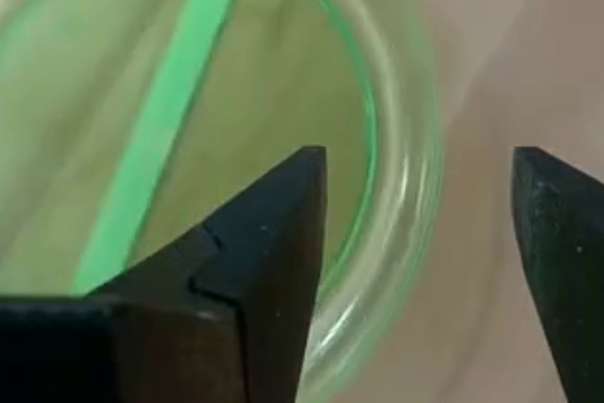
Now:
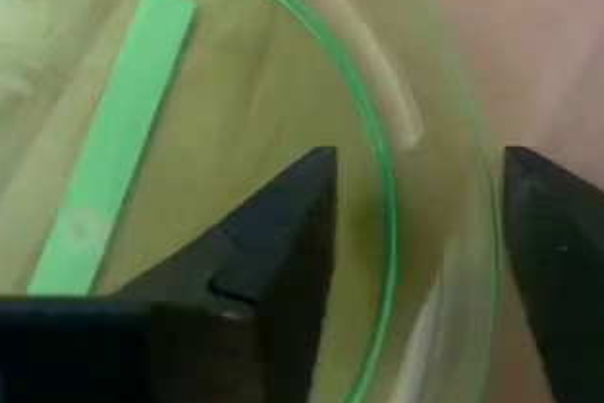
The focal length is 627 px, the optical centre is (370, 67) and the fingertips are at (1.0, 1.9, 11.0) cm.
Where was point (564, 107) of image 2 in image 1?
[492, 61]
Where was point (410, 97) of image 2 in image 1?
[389, 52]
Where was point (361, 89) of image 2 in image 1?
[355, 44]
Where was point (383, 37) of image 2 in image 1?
[371, 8]
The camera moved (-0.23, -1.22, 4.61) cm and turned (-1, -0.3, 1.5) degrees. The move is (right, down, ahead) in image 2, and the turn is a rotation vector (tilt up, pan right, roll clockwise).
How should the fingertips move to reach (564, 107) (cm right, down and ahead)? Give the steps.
Match in image 1: (492, 61)
Lens distortion: small
Without the rotation = (492, 61) rotated by (1, 0.3, -1.5) degrees = (495, 47)
Parallax in x = 495 - 564 = -69 px
Pixels from centre = 495 - 370 = 125 px
Depth = (focal length * move right - pixels from centre * move ahead) / parallax = (627 * (-0.23) - 125 * 4.61) / (-69) = (-144.21 - 576.25) / (-69) = -720.46 / (-69) = 10.4 cm
Right of the camera = (x - centre x) * depth / focal length = (564 - 370) * 10.4 / 627 = 3.2 cm
Down from the camera = (y - centre y) * depth / focal length = (107 - 67) * 10.4 / 627 = 0.7 cm
Offset = (right, down, depth) - fingertips = (3.2, 0.7, 10.4) - (1.0, 1.9, 11.0) = (2.2, -1.2, -0.6) cm
Between the fingers? maybe
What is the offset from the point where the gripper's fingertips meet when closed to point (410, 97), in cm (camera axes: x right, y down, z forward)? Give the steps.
Match in image 1: (389, 52)
Lens distortion: small
Without the rotation = (389, 52) rotated by (1, 0.3, -1.5) degrees = (392, 41)
Parallax in y = 41 - 97 = -56 px
Pixels from centre = 41 - 67 = -26 px
Depth = (focal length * move down - pixels from centre * move ahead) / parallax = (627 * (-1.22) - (-26) * 4.61) / (-56) = (-764.94 - (-119.86)) / (-56) = -645.08 / (-56) = 11.5 cm
Right of the camera = (x - centre x) * depth / focal length = (410 - 370) * 11.5 / 627 = 0.7 cm
Down from the camera = (y - centre y) * depth / focal length = (97 - 67) * 11.5 / 627 = 0.6 cm
Offset = (right, down, depth) - fingertips = (0.7, 0.6, 11.5) - (1.0, 1.9, 11.0) = (-0.3, -1.3, 0.5) cm
Between the fingers? maybe
